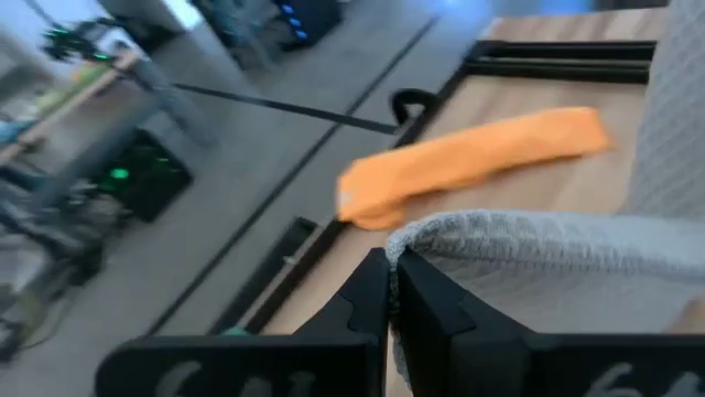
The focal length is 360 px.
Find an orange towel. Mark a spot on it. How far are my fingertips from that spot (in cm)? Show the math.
Where the fingertips would meet: at (388, 264), depth ≈ 11.0 cm
Orange towel: at (442, 163), depth ≈ 51.8 cm
Ahead = object depth − fingertip depth = 51.8 − 11.0 = 40.8 cm
Right of the fingertips ≈ 11.5 cm
Down from the fingertips ≈ -7.5 cm
Total distance = √(ahead² + right² + down²) = √(40.8² + 11.5² + (-7.5)²) = 43.0 cm
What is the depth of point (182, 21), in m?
4.086
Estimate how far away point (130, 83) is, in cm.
258.9
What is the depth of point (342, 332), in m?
0.059
